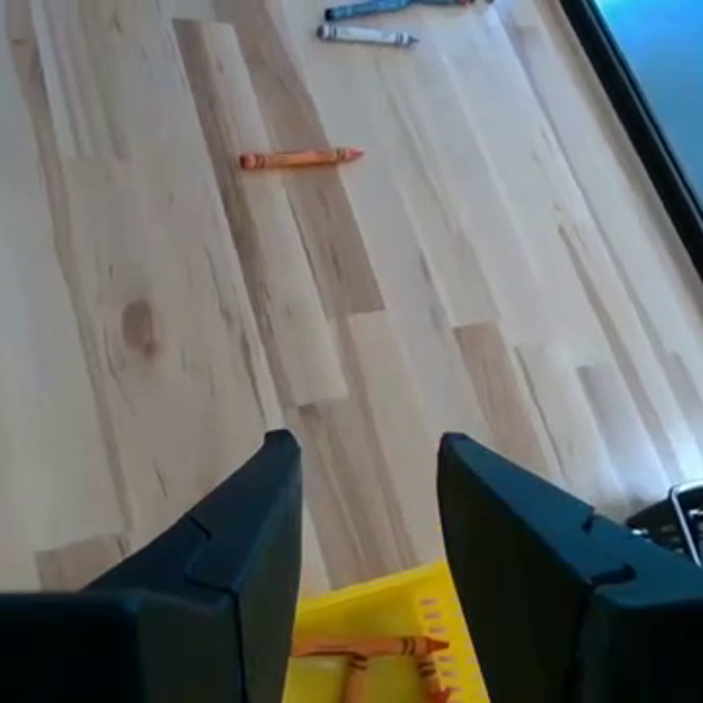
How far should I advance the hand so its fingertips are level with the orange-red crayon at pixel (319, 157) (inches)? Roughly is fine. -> 14
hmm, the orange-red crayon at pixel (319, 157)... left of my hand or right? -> left
